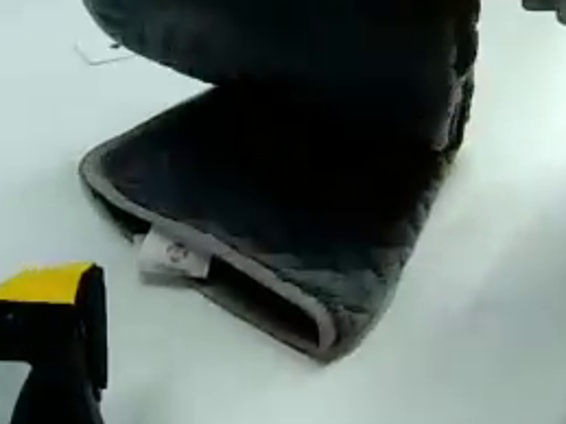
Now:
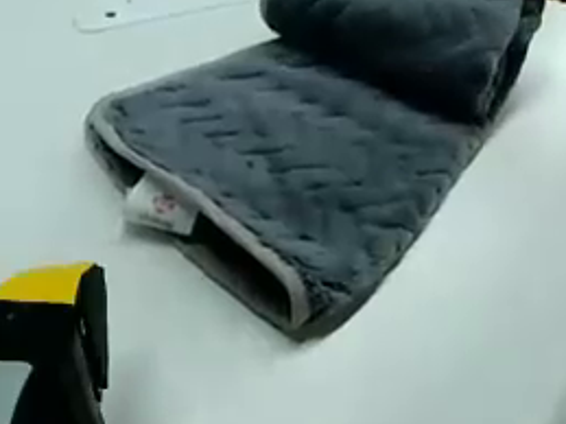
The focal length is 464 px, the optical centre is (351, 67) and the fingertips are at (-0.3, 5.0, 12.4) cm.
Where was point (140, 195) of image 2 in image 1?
[152, 246]
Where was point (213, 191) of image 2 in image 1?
[223, 233]
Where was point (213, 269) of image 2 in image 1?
[233, 306]
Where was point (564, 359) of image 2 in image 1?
out of view
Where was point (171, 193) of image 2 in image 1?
[182, 241]
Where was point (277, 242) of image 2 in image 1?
[294, 274]
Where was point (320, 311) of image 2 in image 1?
[343, 334]
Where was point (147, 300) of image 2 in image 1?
[166, 335]
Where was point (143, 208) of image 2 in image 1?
[157, 258]
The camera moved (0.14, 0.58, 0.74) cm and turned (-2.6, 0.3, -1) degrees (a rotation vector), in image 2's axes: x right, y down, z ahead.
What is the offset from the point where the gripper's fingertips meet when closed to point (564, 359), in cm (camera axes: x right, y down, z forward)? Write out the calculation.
Match in image 1: out of view, so can't triangulate
Depth ≈ 14.7 cm
Right of the camera ≈ 8.7 cm
Down from the camera ≈ 12.0 cm
Offset = (right, down, depth) − fingertips = (8.7, 12.0, 14.7) − (-0.3, 5.0, 12.4) = (9.0, 7.0, 2.3) cm
Between the fingers? no
